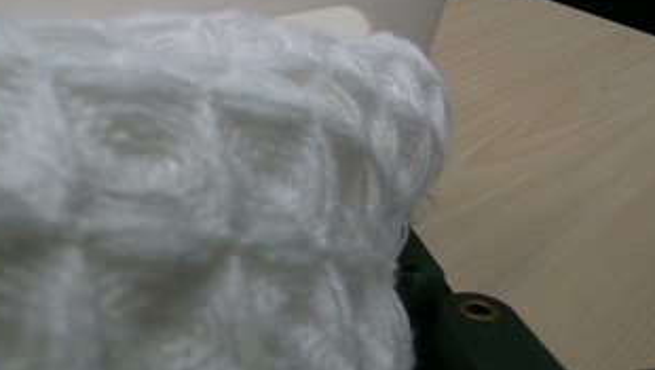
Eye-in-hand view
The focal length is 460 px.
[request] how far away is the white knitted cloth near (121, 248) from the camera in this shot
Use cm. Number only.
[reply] 4.7
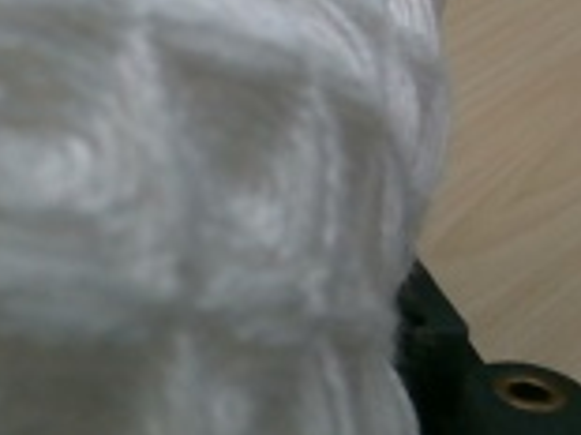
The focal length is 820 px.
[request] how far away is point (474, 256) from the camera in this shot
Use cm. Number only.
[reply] 29.2
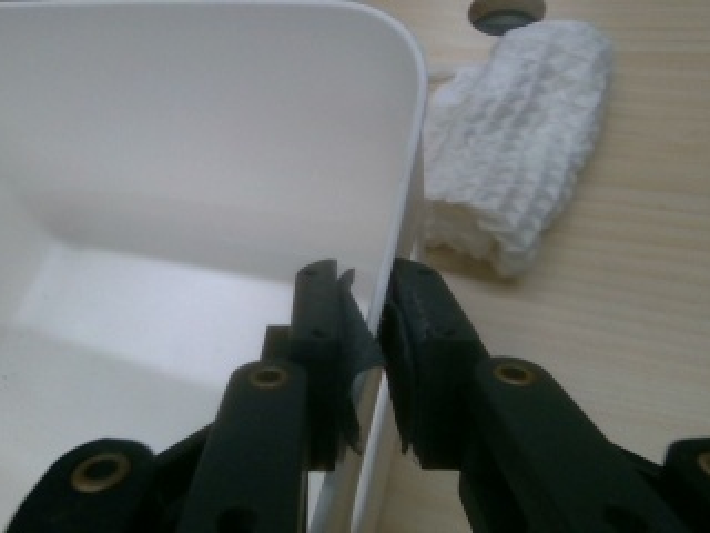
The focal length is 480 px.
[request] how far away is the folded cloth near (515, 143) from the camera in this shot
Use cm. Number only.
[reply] 24.5
